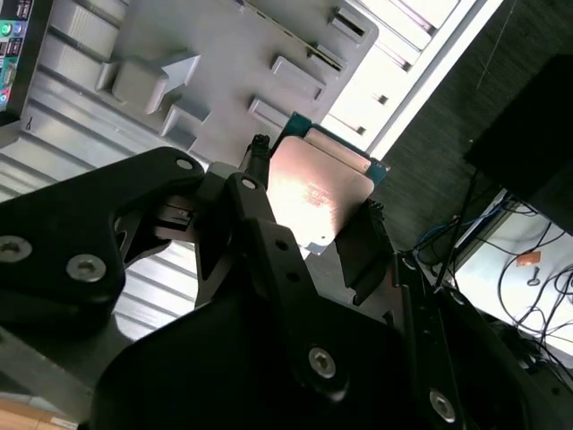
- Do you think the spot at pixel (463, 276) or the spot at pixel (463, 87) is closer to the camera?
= spot at pixel (463, 87)
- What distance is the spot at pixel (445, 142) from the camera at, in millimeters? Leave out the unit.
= 1275
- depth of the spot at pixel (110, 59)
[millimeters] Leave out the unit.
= 354
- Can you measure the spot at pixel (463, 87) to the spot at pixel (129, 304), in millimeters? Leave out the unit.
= 1197
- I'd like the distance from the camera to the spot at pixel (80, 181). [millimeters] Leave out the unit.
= 81
